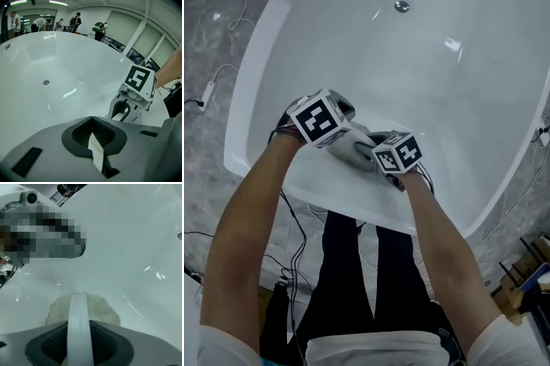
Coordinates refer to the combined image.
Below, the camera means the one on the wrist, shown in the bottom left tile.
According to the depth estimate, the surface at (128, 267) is 35 centimeters from the camera.
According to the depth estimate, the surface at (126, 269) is 35 centimeters from the camera.
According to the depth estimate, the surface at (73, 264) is 30 centimeters from the camera.
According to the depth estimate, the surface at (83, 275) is 32 centimeters from the camera.
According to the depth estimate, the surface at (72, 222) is 27 centimeters from the camera.
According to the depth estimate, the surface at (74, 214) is 26 centimeters from the camera.
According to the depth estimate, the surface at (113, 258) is 34 centimeters from the camera.
